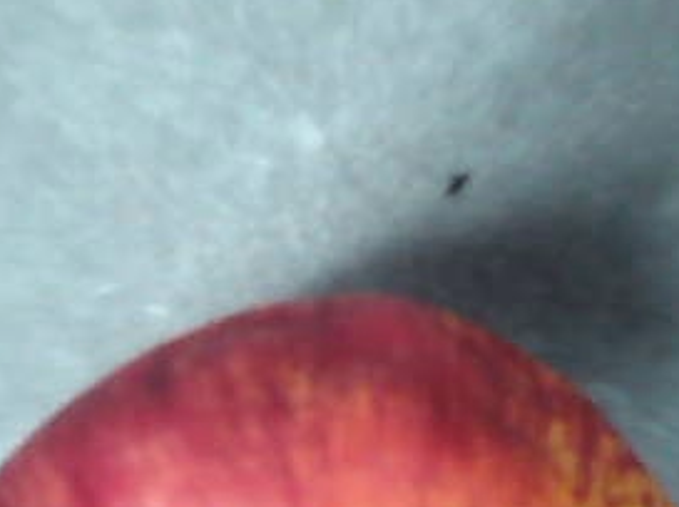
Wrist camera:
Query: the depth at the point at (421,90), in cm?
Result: ~14.7 centimeters
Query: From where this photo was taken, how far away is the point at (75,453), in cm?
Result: ~7.8 centimeters
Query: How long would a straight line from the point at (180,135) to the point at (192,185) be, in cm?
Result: ~0.7 centimeters
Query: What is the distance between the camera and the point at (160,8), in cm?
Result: ~14.8 centimeters
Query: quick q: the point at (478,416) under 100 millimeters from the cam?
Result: yes
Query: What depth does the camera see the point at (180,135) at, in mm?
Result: ~148 millimeters
